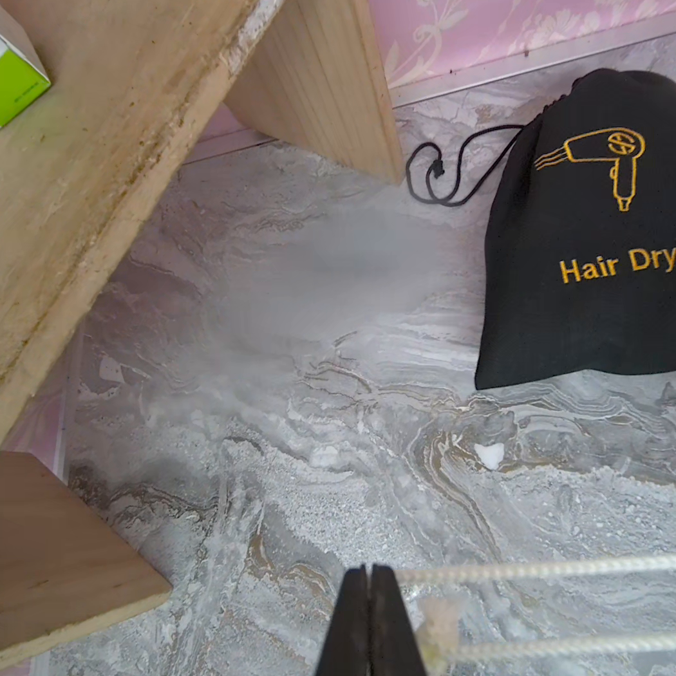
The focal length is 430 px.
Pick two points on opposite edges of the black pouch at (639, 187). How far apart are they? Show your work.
Actual size ≈ 21.0 cm
Edge pixels: (629, 71), (656, 372)
Apparent size = √((656 - 629)² + (372 - 71)²) = 302 px
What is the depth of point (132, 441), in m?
0.394
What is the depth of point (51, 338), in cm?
17.4
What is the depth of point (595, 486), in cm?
30.0
